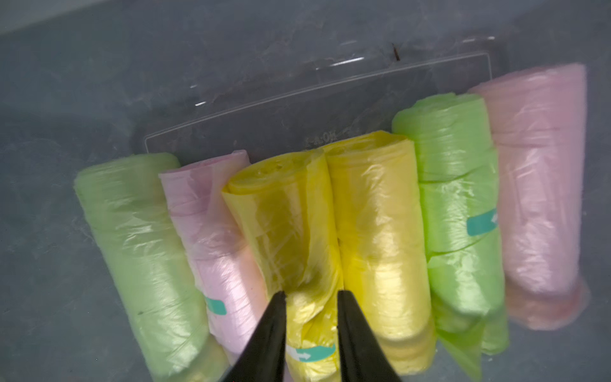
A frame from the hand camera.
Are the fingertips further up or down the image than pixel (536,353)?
The fingertips are further up in the image.
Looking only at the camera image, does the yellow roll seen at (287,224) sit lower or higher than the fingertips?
The yellow roll seen at (287,224) is higher in the camera image.
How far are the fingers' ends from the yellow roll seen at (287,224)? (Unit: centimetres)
It measures 3.5 cm.
